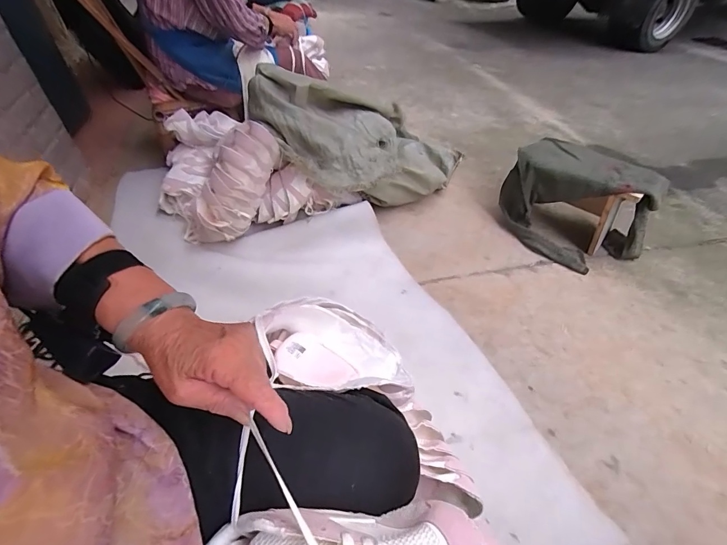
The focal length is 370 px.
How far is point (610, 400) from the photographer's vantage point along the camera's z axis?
0.80 metres

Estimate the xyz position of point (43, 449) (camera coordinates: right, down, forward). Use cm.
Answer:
(-17.2, 9.5, 19.7)

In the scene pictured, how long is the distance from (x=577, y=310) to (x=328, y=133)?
0.85 m

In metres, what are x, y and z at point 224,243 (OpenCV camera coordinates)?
(-0.411, -0.087, 1.084)

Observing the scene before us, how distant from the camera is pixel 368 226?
1.14 metres

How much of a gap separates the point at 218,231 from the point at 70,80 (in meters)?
1.14

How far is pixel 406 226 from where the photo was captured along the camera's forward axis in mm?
1211

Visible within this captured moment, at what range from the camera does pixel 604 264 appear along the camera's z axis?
1148 mm

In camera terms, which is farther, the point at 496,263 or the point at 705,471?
the point at 496,263

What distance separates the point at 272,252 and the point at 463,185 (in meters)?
0.77

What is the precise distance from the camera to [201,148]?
3.807 feet

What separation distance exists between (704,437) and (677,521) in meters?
0.21

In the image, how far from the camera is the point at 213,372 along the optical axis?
0.26m

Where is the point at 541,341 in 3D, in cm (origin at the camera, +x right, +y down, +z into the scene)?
(43.5, 16.9, 89.7)

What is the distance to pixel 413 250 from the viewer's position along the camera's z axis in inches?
44.05

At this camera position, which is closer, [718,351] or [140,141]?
[718,351]

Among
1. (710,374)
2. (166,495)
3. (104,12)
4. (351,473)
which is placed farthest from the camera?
(104,12)

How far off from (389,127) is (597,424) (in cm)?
99.9

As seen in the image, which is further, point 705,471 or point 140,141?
point 140,141

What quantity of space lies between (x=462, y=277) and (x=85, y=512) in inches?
38.23

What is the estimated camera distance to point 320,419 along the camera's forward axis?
346mm

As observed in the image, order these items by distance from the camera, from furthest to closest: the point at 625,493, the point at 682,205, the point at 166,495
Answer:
1. the point at 682,205
2. the point at 625,493
3. the point at 166,495

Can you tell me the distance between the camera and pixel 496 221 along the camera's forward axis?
1.26 m
